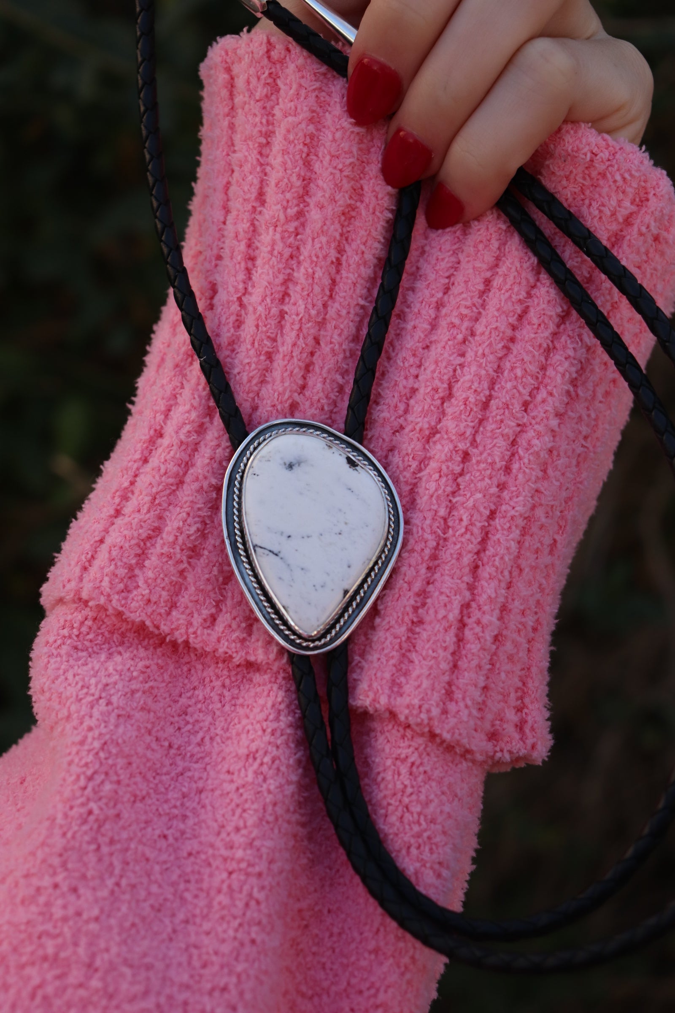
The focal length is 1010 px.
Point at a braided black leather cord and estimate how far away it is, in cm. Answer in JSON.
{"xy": [381, 312], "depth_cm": 21.3}
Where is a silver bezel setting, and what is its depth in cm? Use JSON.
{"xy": [247, 562], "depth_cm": 20.5}
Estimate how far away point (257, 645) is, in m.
0.208
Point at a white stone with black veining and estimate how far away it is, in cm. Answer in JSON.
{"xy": [311, 526], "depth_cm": 20.5}
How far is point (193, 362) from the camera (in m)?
0.216
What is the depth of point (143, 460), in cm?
21.4
